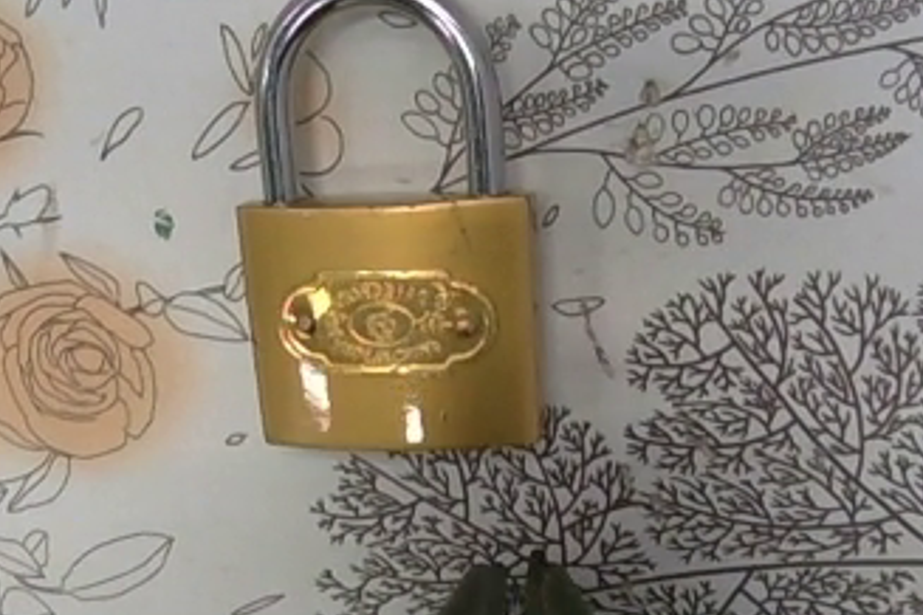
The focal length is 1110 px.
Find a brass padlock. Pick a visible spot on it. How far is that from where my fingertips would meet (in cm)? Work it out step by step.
Where the fingertips would meet: pixel (515, 587), depth ≈ 14.9 cm
Brass padlock: pixel (390, 306), depth ≈ 13.4 cm
Forward = object depth - fingertip depth = 13.4 - 14.9 = -1.5 cm
Right of the fingertips ≈ -1.5 cm
Down from the fingertips ≈ -3.6 cm
Distance = √(forward² + right² + down²) = √((-1.5)² + (-1.5)² + (-3.6)²) = 4.2 cm
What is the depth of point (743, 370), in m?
0.143
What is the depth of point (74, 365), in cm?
15.6
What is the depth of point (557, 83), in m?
0.135
